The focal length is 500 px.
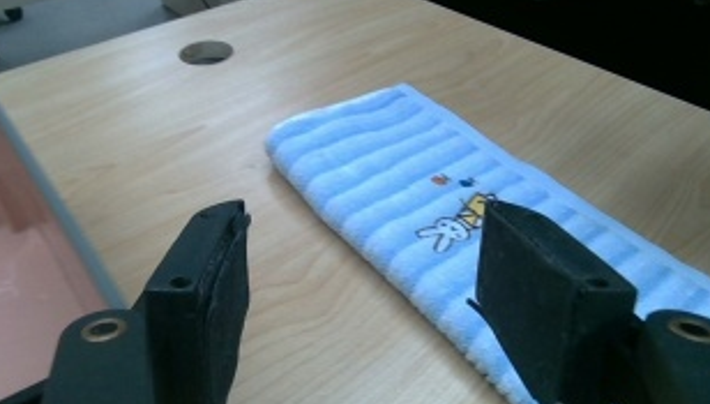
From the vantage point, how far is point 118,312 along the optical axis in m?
0.07

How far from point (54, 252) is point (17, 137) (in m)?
0.08

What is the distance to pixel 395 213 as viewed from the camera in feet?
0.93

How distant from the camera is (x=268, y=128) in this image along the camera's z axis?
367mm

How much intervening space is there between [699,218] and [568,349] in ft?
0.99

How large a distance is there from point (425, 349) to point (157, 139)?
23.8 cm

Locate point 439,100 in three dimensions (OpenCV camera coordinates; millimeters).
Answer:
(65, -80, 405)

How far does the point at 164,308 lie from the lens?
68 mm

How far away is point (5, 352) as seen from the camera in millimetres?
220

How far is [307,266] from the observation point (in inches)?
10.80

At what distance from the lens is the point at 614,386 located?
0.242 feet

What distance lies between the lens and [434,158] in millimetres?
321

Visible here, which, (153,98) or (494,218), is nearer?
(494,218)

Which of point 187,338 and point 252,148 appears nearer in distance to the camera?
point 187,338

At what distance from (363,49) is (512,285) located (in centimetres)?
40.5

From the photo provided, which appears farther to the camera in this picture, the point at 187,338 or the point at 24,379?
the point at 24,379

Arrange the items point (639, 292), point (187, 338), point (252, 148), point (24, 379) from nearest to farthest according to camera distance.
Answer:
point (187, 338) < point (24, 379) < point (639, 292) < point (252, 148)

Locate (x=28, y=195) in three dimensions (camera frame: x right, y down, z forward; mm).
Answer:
(-170, -4, 247)

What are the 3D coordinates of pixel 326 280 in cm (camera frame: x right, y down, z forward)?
(-1.6, 4.2, 26.8)

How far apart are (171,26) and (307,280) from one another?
35.1 centimetres

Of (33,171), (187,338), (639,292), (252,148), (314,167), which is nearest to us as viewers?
(187,338)

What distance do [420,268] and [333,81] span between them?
0.22 meters

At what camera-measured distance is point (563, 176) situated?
34.2 centimetres
